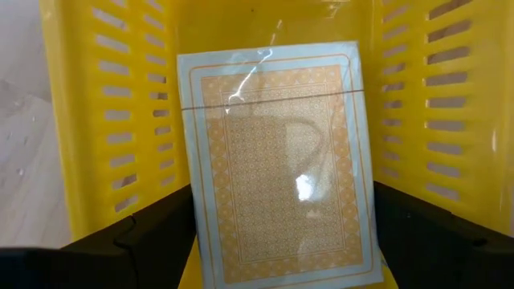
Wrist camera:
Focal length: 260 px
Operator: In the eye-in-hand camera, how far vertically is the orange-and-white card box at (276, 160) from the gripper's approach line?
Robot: 0.8 in up.
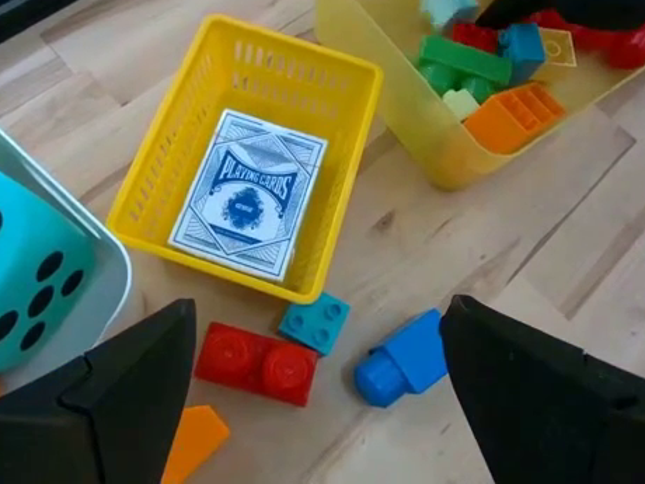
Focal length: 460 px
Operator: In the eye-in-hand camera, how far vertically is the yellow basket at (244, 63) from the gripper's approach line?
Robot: 2.3 in up.
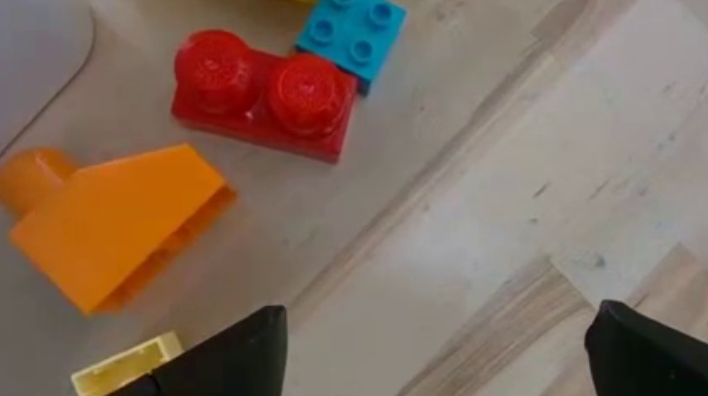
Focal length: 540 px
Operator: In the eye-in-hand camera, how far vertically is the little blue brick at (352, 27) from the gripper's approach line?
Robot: 2.3 in up.
